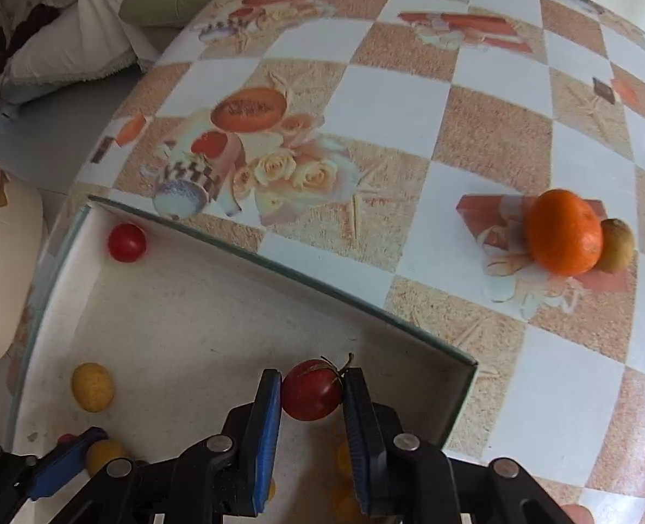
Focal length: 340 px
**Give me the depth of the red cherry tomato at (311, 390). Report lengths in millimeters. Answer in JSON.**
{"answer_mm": 112}

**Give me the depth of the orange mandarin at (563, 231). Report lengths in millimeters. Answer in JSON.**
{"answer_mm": 107}

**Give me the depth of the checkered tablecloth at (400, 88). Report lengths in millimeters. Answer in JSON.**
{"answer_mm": 176}

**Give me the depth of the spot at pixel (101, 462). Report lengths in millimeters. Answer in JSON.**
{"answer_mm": 115}

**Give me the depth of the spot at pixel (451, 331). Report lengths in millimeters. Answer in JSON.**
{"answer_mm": 132}

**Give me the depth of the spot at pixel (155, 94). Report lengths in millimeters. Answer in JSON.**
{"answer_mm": 223}

